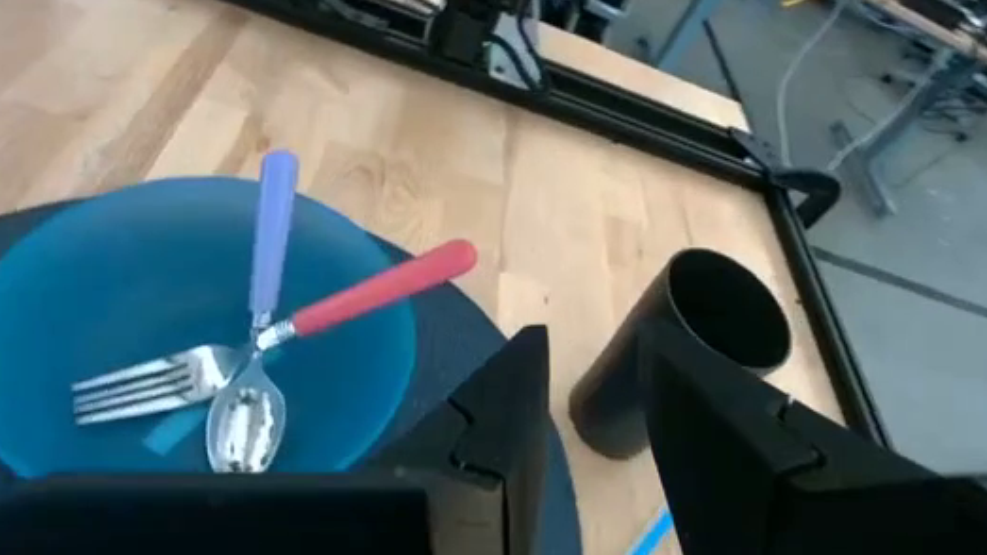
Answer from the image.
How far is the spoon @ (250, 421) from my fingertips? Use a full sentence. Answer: Measured at the fingertips, my distance to the spoon @ (250, 421) is 0.235 meters.
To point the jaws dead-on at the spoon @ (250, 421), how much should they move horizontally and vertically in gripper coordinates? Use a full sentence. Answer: In the gripper's frame, pointing the fingers straight at the spoon @ (250, 421) calls for a shift of 0.143 meters left and 0.123 meters down.
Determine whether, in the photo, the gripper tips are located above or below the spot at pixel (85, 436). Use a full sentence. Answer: In the photo, the gripper tips are above the spot at pixel (85, 436).
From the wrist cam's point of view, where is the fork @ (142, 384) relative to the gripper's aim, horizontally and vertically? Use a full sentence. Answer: For a straight-on approach to the fork @ (142, 384), shift the end effector 0.195 meters left and 0.108 meters down.
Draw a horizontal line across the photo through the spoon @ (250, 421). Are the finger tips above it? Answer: Yes.
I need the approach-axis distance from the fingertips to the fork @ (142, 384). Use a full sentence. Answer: The remaining forward travel before the fingers are even with the fork @ (142, 384) is 0.148 meters.
